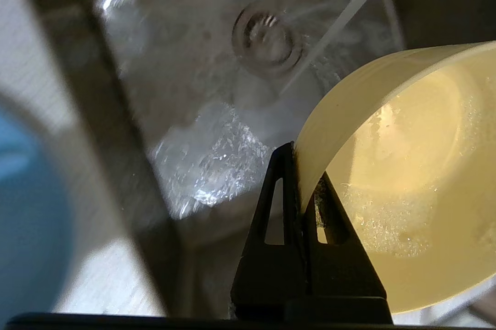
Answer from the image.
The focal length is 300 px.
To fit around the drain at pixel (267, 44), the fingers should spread 11.4 centimeters.
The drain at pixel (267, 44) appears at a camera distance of 47.7 centimeters.
